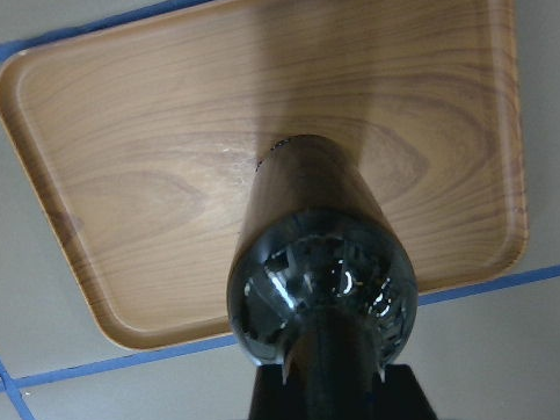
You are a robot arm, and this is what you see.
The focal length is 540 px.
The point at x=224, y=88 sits 0.326 m from the camera.
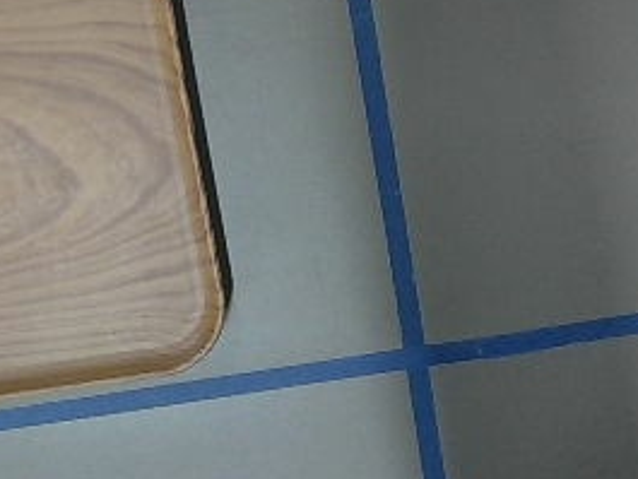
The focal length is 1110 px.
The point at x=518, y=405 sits 0.532 m from the camera.
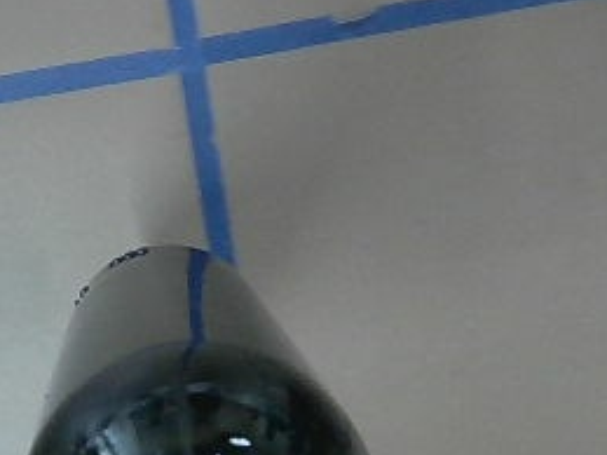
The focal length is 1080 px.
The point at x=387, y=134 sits 0.411 m from the camera.
